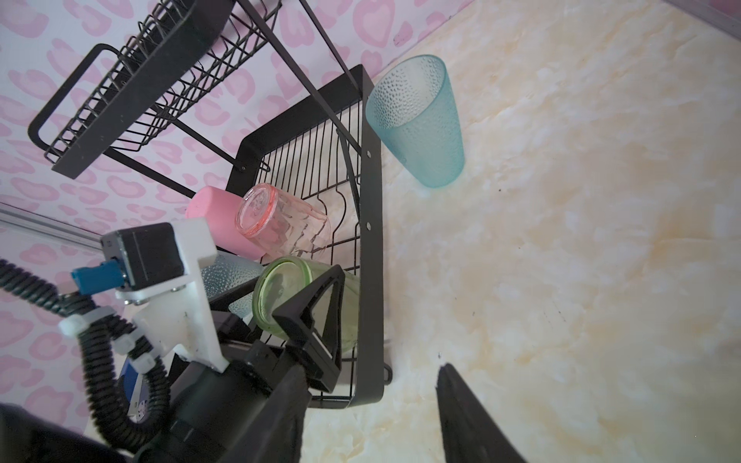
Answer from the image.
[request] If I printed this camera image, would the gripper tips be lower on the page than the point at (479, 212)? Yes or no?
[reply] Yes.
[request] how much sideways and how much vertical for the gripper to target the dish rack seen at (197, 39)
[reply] Left: 0.106 m and up: 0.117 m.
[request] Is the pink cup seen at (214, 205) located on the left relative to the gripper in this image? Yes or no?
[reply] Yes.
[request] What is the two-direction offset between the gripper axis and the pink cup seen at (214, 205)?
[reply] Left: 0.196 m and down: 0.033 m.
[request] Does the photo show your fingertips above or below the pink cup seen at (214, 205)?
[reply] Below.
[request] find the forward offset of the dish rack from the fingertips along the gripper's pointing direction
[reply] 0.137 m.
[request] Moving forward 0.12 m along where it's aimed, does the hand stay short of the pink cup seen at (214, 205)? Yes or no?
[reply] Yes.
